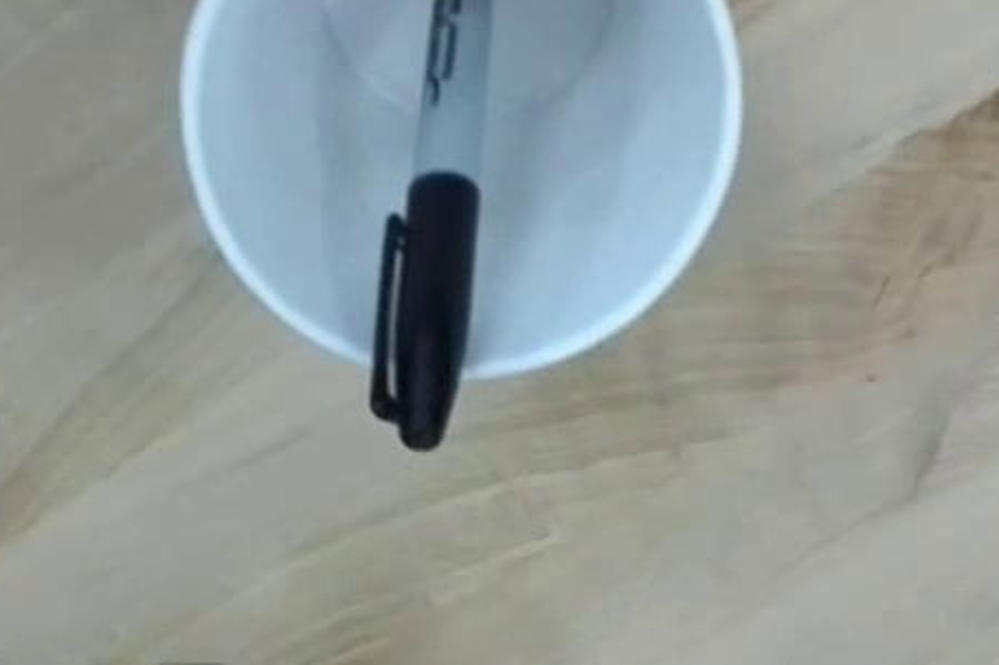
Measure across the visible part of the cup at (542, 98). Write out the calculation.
Physical size ≈ 8.7 cm
Edge pixels: (181, 98), (741, 98)
Apparent size = 741 - 181 = 560 px
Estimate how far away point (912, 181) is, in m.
0.363
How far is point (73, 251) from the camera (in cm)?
38.5
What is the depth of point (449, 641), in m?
0.439
